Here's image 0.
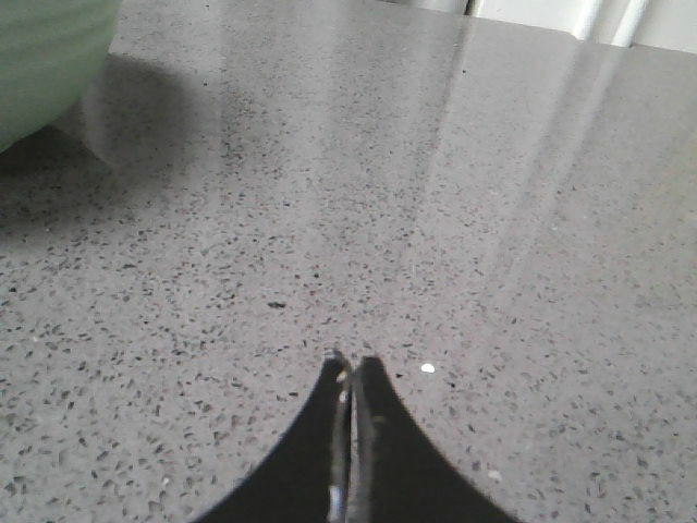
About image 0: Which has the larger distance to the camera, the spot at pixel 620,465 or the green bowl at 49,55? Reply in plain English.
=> The green bowl at 49,55.
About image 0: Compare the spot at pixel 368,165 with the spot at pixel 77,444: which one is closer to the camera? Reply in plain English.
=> The spot at pixel 77,444 is in front.
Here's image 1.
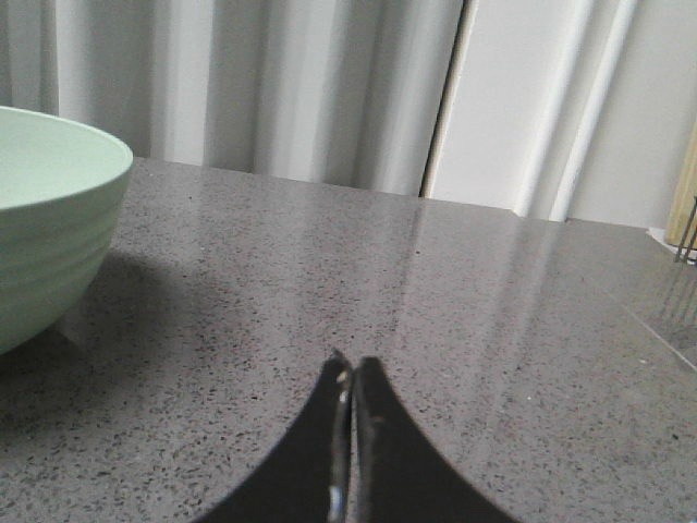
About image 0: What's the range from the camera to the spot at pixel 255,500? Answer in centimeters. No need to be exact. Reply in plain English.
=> I'd estimate 7 cm.
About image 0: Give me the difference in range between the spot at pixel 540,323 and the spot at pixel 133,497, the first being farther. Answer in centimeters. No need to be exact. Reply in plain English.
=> The gap is 8 cm.
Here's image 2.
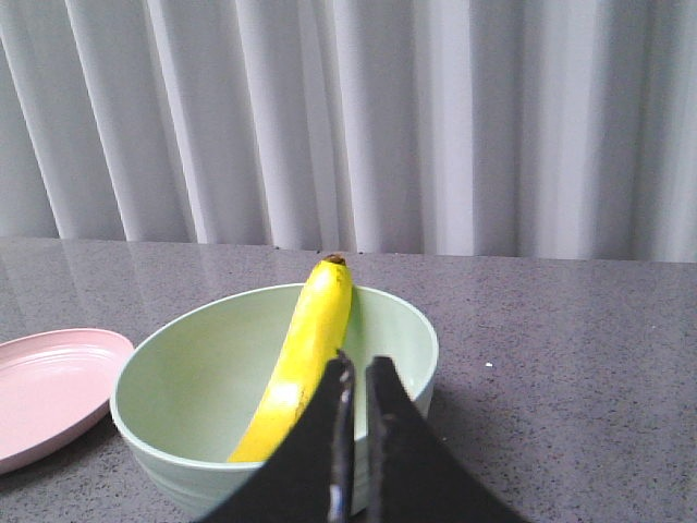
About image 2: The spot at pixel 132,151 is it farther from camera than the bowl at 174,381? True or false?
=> true
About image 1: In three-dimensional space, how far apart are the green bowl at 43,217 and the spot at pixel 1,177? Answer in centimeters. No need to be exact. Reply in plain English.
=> Looks like 16 cm.
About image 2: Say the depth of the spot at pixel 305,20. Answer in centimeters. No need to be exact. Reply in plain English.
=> 67 cm from the camera.
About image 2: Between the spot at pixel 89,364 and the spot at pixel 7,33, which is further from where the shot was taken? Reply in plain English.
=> The spot at pixel 7,33 is more distant.
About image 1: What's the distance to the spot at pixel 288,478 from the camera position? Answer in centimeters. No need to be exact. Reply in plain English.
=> It's about 7 cm away.
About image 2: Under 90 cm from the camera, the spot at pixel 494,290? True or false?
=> true
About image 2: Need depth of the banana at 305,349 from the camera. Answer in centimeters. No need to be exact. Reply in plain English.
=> Close to 37 cm.
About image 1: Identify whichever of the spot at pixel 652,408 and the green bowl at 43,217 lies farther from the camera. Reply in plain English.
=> The spot at pixel 652,408 lies farther out.
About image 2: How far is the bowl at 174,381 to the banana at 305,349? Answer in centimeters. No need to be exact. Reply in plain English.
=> I'd say 9 cm.
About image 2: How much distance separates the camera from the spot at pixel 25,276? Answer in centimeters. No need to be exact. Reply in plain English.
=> 79 cm, roughly.
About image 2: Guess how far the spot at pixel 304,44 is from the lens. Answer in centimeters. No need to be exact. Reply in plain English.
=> 68 cm from the camera.
